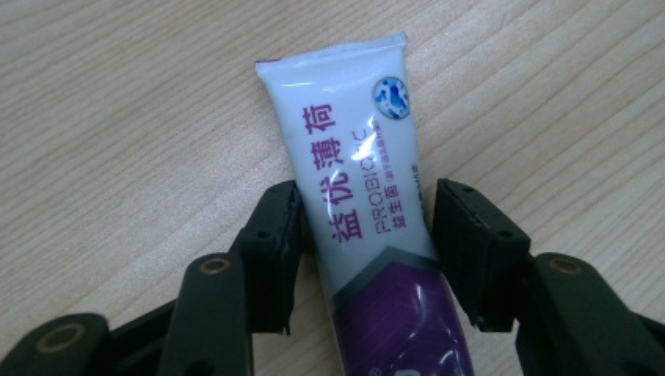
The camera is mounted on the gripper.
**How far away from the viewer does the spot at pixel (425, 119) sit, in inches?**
About 4.4 inches.

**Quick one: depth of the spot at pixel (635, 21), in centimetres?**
About 11.2 centimetres.

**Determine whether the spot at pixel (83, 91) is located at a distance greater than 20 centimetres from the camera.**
Nope.

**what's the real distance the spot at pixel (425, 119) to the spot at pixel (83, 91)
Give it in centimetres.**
About 11.2 centimetres.

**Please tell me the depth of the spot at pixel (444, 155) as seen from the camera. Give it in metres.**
About 0.111 metres.

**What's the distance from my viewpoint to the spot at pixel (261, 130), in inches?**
About 4.4 inches.

